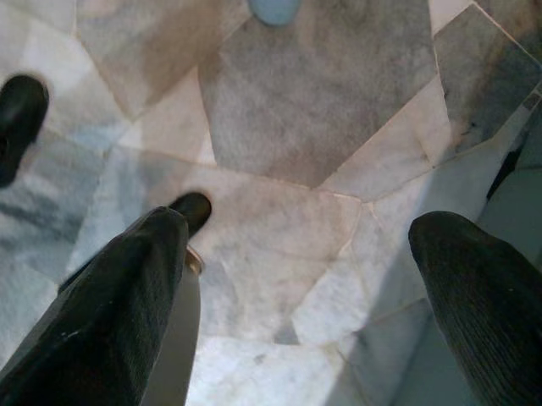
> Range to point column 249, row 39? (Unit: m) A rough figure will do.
That's 0.62 m.
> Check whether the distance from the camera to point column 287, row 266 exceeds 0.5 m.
Yes.
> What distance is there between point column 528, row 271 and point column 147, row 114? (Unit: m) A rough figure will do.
That's roughly 0.62 m.
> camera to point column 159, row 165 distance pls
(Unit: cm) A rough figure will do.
Depth: 61 cm.
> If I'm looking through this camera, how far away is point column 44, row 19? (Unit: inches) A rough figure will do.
Roughly 22 in.
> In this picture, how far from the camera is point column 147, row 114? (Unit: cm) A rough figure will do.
About 60 cm from the camera.
